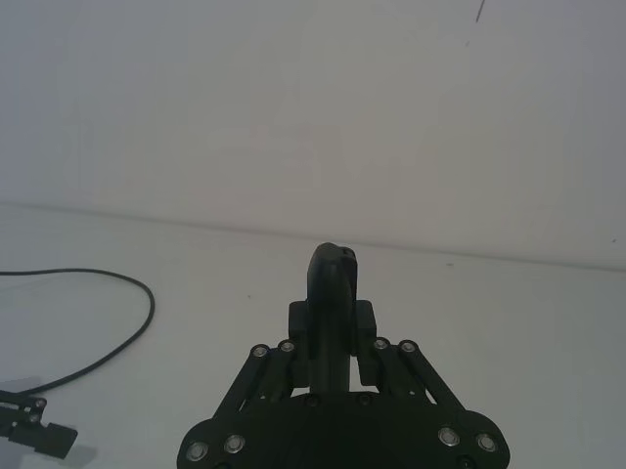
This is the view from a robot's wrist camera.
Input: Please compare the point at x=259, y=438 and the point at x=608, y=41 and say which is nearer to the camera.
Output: The point at x=259, y=438.
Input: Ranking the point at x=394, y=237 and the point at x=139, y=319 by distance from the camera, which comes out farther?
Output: The point at x=394, y=237.
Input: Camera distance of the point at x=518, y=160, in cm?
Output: Approx. 51.1 cm.
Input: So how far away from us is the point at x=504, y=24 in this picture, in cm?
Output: Approx. 45.0 cm.
